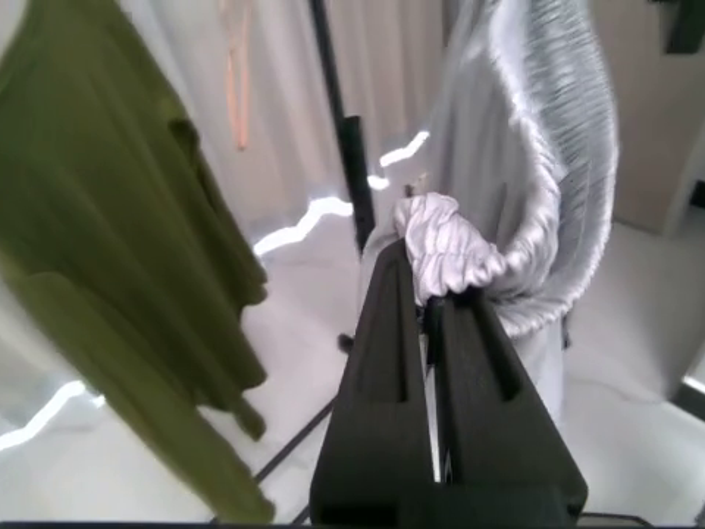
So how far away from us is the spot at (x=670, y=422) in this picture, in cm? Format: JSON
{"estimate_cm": 105.5}

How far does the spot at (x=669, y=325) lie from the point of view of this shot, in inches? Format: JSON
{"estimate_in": 48.7}

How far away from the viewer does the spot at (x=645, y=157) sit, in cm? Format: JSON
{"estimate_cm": 139.2}

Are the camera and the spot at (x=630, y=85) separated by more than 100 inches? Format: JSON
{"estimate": false}

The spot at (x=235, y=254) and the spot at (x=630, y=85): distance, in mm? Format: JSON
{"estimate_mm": 1239}

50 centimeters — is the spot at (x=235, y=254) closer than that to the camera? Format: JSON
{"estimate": false}

